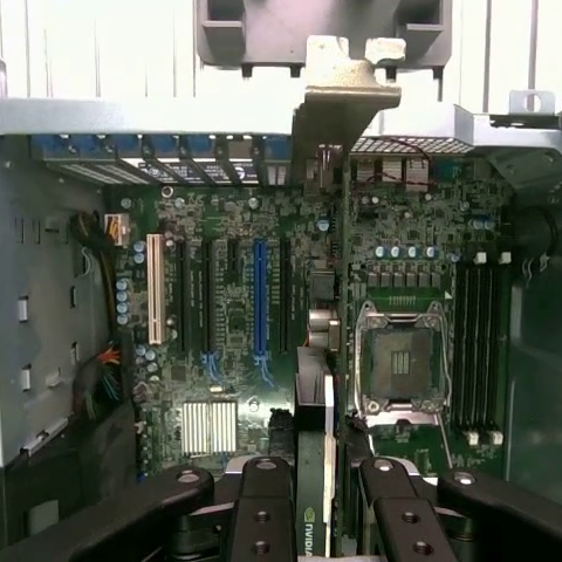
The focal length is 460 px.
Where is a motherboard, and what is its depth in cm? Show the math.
Pixel: (231, 283)
Opposite edges: (116, 316), (506, 316)
Span in the image = 506 - 116 = 390 px
True span ≈ 31.7 cm
Distance = focal length · true span / span in the image = 460 · 31.7 / 390 = 37.4 cm
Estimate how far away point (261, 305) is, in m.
0.368
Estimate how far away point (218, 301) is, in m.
0.372
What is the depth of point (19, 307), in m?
0.244
